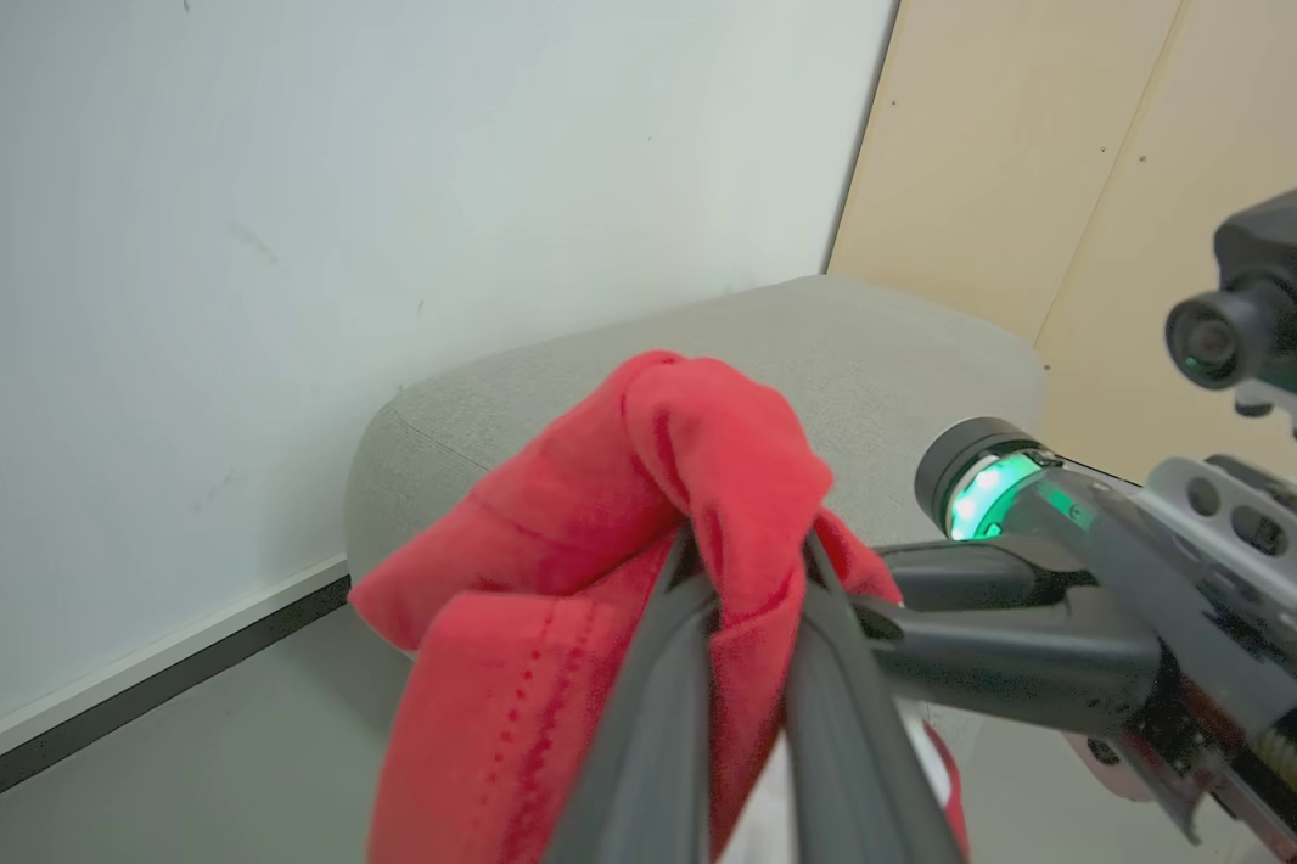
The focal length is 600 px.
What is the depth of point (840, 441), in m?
0.546
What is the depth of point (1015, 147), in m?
1.334
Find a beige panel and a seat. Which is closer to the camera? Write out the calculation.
Beige panel: at (1105, 170), depth ≈ 127.4 cm
Seat: at (874, 353), depth ≈ 75.5 cm
Depths: 75.5 < 127.4
Closer to the camera: seat
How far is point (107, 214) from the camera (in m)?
0.406
